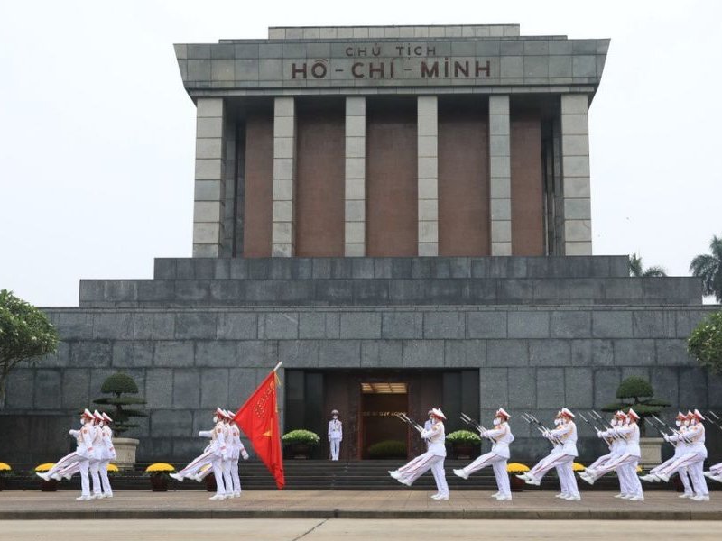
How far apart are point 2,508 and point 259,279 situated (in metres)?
18.8

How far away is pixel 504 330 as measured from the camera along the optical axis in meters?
33.4

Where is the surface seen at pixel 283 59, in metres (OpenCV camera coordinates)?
(-3.11, -8.49, 43.04)

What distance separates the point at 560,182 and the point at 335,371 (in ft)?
48.5

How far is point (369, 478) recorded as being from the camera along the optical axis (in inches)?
1169

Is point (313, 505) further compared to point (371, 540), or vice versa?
point (313, 505)

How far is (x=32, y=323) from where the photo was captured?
31673 millimetres

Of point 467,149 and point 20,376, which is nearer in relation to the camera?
point 20,376

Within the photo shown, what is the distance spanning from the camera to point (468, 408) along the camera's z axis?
33.2 metres

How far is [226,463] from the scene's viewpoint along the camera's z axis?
23868 mm

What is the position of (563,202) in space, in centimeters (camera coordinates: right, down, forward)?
(797, -268, 4187)

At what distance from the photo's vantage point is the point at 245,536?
14.1 m

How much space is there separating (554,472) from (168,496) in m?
11.2

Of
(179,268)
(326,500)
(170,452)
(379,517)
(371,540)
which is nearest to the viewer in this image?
(371,540)

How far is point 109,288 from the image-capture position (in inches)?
1477

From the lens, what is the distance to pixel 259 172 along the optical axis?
146ft

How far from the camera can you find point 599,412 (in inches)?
1275

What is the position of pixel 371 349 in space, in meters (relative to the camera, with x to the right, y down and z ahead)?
(0.33, 2.49, 33.69)

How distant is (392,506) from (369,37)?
1141 inches

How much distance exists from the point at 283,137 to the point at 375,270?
770 centimetres

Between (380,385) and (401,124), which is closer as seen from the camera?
(380,385)

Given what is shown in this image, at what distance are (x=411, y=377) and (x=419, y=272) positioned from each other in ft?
15.8

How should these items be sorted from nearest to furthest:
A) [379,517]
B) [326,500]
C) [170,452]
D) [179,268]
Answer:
[379,517]
[326,500]
[170,452]
[179,268]
